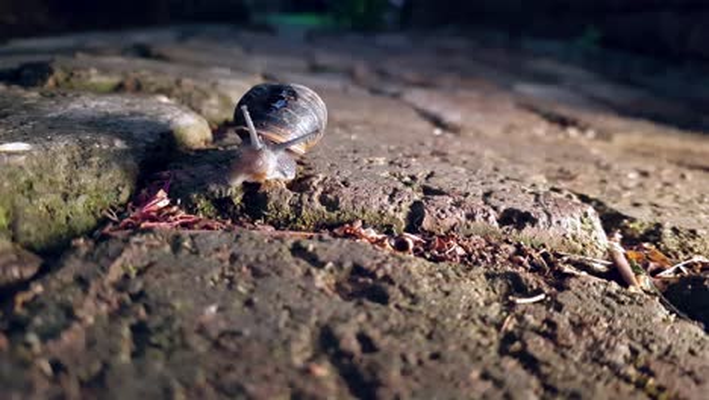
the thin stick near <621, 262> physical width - 0.003m
